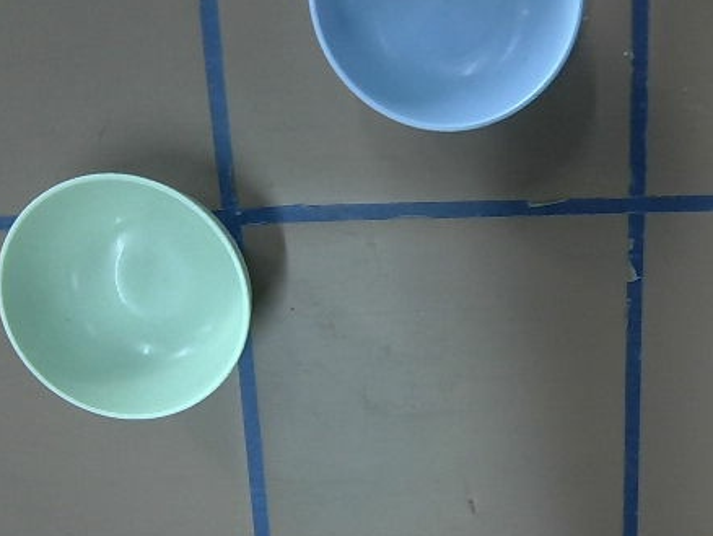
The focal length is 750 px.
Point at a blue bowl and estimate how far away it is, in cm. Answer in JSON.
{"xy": [445, 5], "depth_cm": 41.2}
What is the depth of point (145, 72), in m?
0.431
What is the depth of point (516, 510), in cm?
49.2
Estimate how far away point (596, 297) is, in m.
0.460
